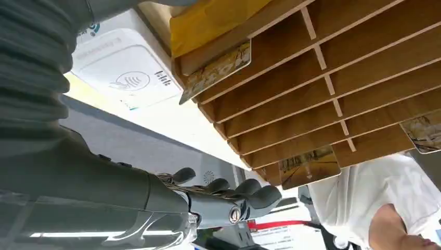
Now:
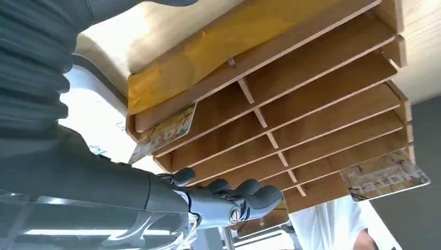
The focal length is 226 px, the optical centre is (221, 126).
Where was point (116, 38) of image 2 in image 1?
out of view
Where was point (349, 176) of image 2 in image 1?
[412, 127]
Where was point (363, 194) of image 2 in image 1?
[432, 144]
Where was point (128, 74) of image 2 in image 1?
[169, 18]
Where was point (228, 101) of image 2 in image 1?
[282, 40]
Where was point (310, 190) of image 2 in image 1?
[361, 145]
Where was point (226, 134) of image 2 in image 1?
[276, 80]
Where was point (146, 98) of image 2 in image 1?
[192, 39]
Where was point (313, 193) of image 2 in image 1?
[365, 148]
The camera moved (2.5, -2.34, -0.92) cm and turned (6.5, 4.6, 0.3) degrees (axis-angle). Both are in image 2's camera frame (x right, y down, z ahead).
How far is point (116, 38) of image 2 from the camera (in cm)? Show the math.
Match in image 1: out of view, so can't triangulate
Depth ≈ 17.8 cm
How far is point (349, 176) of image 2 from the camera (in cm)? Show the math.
Match in image 1: (412, 127)
Lens distortion: small
With the camera's turn undone = (412, 127) rotated by (-6.5, -4.6, -0.3) degrees = (384, 151)
Shift in x = 384 - 349 = 35 px
Pixels from centre = 384 - 221 = 163 px
Depth = (focal length · move right - pixels from centre · move ahead) / shift = (226 · 2.5 - 163 · (-0.92)) / 35 = (565 - (-149.96)) / 35 = 714.96 / 35 = 20.4 cm
